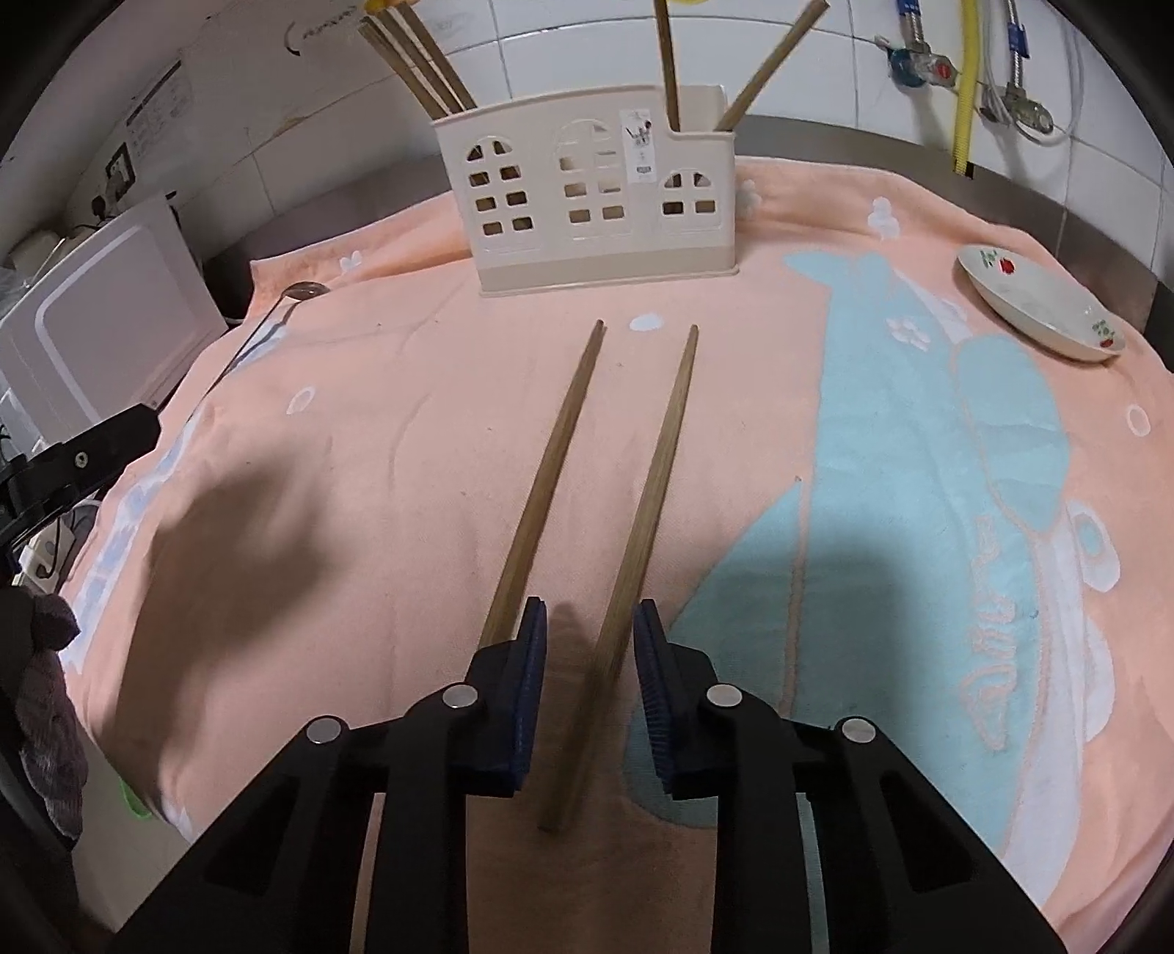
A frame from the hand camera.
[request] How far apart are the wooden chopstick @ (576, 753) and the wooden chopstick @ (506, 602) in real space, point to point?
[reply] 5.5cm.
